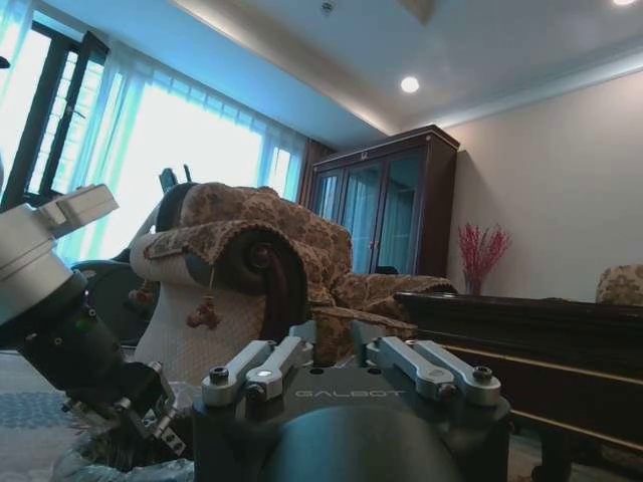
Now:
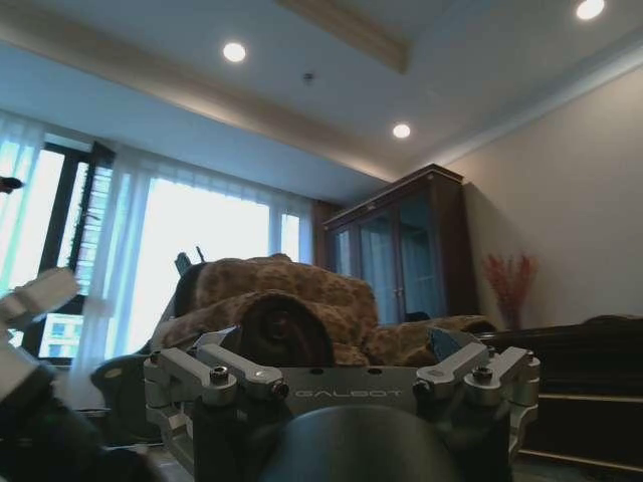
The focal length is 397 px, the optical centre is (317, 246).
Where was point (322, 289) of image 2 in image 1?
[303, 229]
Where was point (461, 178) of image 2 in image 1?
[458, 144]
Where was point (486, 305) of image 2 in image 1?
[453, 270]
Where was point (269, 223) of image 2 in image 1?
[260, 153]
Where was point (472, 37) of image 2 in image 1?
out of view
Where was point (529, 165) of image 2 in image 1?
[526, 144]
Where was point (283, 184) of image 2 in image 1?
[281, 116]
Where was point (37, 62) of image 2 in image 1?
out of view
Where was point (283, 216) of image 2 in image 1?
[275, 149]
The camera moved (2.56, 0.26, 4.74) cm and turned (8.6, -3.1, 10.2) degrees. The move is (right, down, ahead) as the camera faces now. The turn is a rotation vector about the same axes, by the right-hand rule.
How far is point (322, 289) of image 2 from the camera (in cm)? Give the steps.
In image 1: (303, 229)
Lens distortion: small
Without the rotation = (303, 229) rotated by (-8.6, 3.1, -10.2) degrees = (327, 289)
Parallax in x = 327 - 322 = 5 px, too small to triangulate
Estimated depth ≈ 200.1 cm
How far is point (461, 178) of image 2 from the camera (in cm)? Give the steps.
In image 1: (458, 144)
Lens distortion: small
Without the rotation = (458, 144) rotated by (-8.6, 3.1, -10.2) degrees = (463, 179)
Parallax in x = 463 - 461 = 2 px, too small to triangulate
Estimated depth ≈ 350.0 cm
